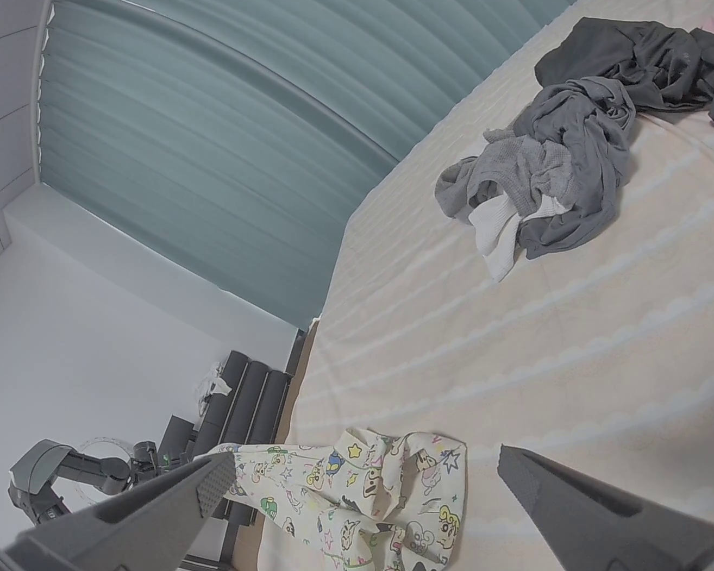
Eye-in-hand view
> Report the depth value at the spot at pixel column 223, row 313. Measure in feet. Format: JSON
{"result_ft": 7.2}
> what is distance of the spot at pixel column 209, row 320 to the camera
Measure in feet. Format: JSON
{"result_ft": 6.9}
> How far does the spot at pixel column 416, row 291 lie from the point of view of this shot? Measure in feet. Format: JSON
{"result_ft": 1.8}
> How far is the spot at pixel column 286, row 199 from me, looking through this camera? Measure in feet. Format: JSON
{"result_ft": 5.6}
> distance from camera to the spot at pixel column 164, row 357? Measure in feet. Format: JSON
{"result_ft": 6.0}
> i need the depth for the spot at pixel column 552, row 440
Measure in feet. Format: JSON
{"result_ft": 0.7}
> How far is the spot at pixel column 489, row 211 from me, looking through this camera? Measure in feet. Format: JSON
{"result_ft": 1.3}
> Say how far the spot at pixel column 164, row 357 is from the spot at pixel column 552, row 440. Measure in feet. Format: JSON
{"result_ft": 7.6}
